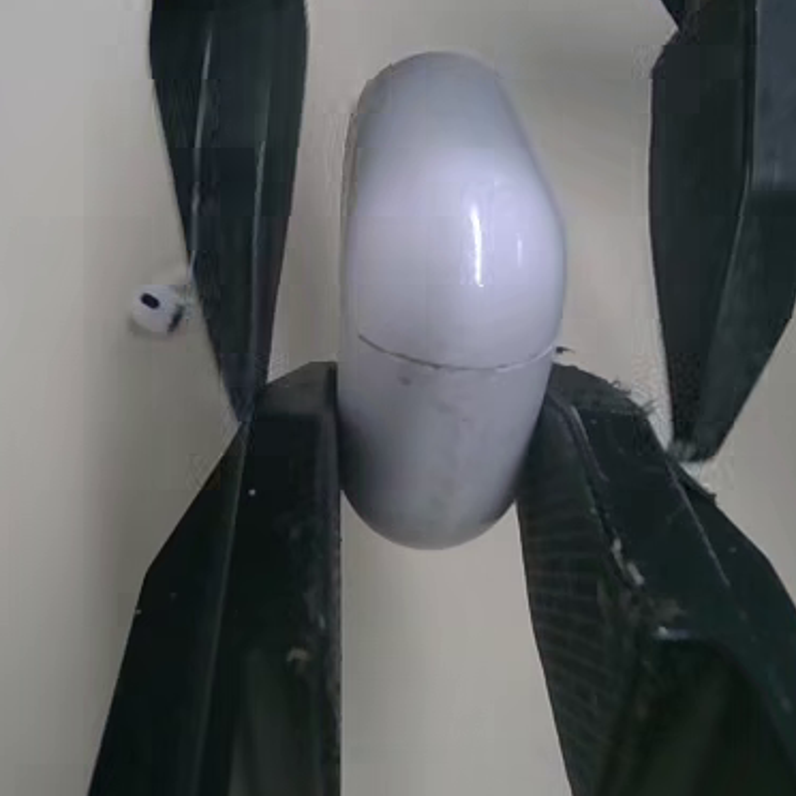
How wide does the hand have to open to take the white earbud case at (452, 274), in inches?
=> about 0.8in
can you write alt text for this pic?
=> black gripper fingers around a glossy white earbud case, with a small white earbud lying off to the left on a pale surface.
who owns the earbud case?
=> can't tell from the photo, since nothing in it shows who the case belongs to.
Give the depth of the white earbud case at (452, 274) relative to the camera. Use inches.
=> about 2.8in
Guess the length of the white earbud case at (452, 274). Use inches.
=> about 1.9in
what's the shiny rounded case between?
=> it's between the two black gripper fingers at the bottom of the photo.
